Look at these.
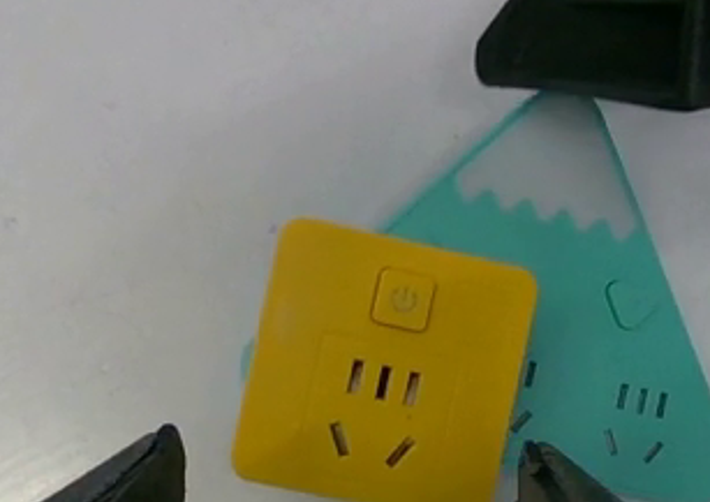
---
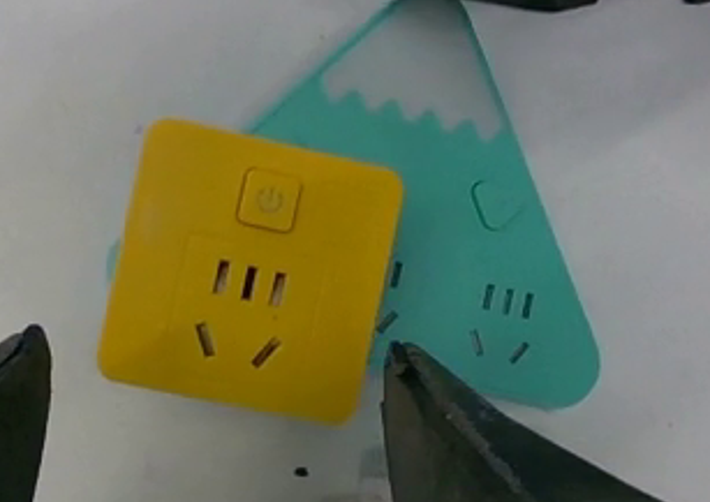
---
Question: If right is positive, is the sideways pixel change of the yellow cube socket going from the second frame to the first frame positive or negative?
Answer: positive

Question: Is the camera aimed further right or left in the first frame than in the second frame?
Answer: left

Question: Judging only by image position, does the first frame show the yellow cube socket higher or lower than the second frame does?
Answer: lower

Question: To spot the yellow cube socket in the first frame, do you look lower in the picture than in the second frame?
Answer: yes

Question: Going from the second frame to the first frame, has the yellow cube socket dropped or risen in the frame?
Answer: dropped

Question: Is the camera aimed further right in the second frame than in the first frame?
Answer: yes

